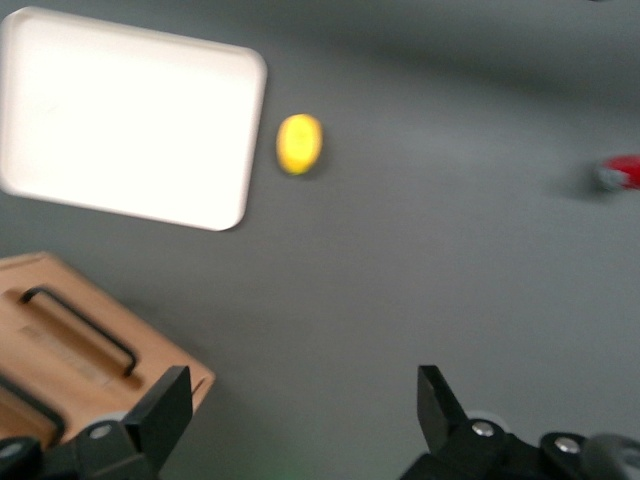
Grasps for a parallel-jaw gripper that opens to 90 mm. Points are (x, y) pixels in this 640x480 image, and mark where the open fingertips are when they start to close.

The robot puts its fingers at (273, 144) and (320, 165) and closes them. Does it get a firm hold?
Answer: Yes

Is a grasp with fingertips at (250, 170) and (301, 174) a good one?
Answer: No

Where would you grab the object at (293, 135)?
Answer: [[276, 147], [324, 147]]

